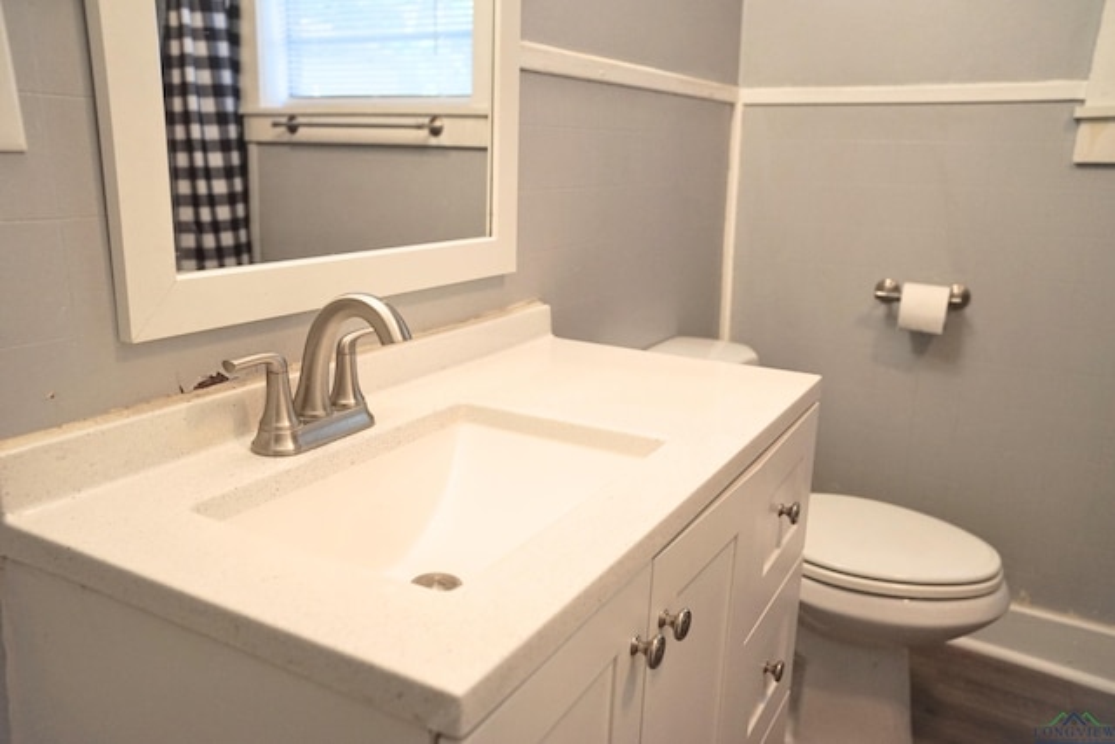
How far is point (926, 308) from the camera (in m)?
2.01
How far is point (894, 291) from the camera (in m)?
2.09
